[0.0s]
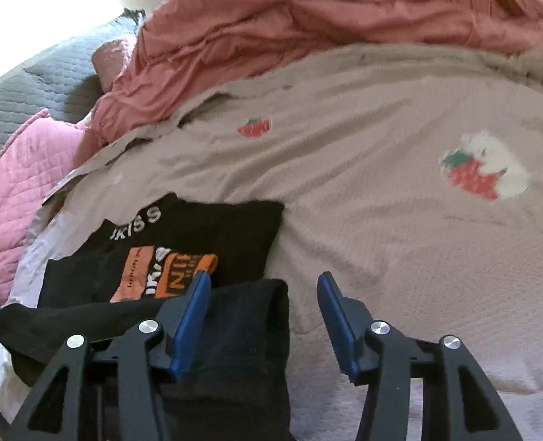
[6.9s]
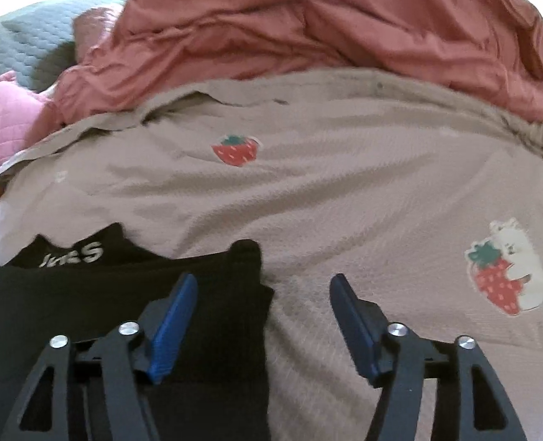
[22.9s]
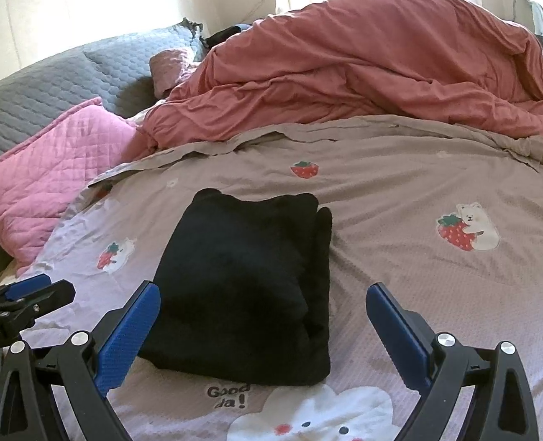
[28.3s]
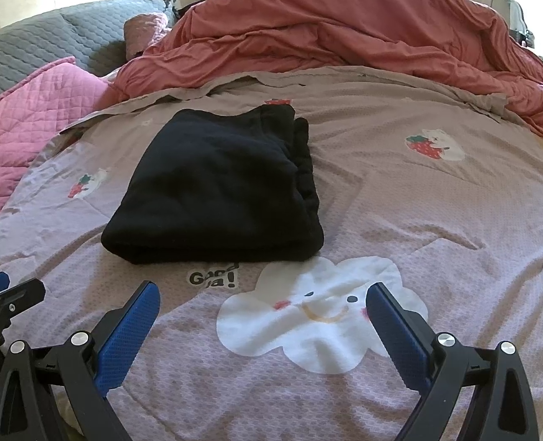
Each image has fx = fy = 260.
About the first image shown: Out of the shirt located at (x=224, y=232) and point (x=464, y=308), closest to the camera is point (x=464, y=308).
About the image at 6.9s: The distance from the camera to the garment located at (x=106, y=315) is 0.14 m.
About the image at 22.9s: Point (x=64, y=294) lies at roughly 0.14 m from the camera.
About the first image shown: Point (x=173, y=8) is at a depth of 0.41 m.
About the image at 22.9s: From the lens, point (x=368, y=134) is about 0.50 m away.
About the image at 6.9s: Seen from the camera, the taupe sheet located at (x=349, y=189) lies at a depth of 0.22 m.
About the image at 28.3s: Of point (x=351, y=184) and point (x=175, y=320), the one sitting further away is point (x=351, y=184).
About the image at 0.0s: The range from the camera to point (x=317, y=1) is 0.36 m.
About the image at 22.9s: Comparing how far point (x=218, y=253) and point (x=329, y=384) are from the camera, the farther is point (x=218, y=253).
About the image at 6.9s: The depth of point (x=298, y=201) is 0.22 m.
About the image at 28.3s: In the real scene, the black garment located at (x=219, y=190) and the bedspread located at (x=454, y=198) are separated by 0.25 m, point to point.
